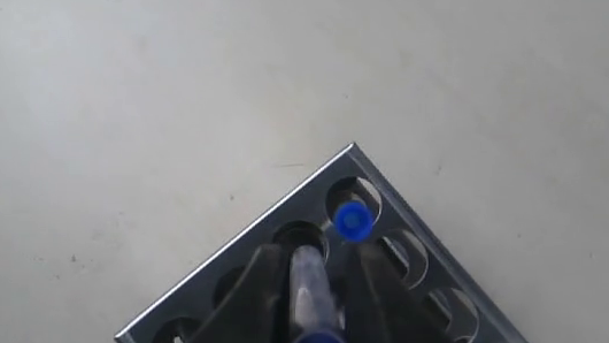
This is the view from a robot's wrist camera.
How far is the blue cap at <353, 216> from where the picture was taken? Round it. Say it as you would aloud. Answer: Seventeen centimetres
